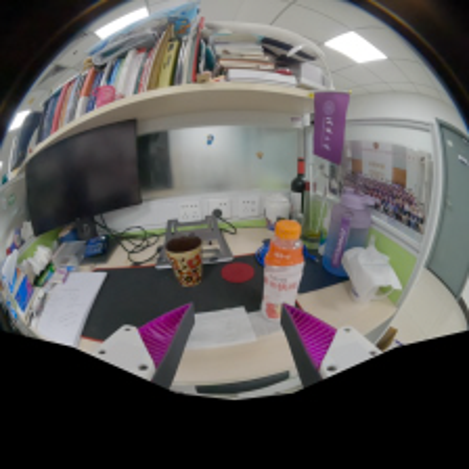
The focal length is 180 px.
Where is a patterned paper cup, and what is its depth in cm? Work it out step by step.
Location: (187, 246)
Endpoints: (182, 237), (187, 285)
Size in pixels = √((187 - 182)² + (285 - 237)²) = 48 px
True size ≈ 12.0 cm
Depth = focal length · true size / size in pixels = 180 · 12.0 / 48 = 45.0 cm
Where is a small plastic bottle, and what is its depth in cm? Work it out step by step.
Location: (283, 260)
Endpoints: (264, 269), (302, 271)
Size in pixels = √((302 - 264)² + (271 - 269)²) = 38 px
True size ≈ 5.8 cm
Depth = focal length · true size / size in pixels = 180 · 5.8 / 38 = 27.5 cm
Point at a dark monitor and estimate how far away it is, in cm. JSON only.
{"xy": [95, 172], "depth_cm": 47.0}
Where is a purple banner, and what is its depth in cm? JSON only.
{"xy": [329, 105], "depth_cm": 32.8}
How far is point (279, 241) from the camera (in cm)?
25.7
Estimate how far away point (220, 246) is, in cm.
57.0
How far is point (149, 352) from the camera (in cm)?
7.1
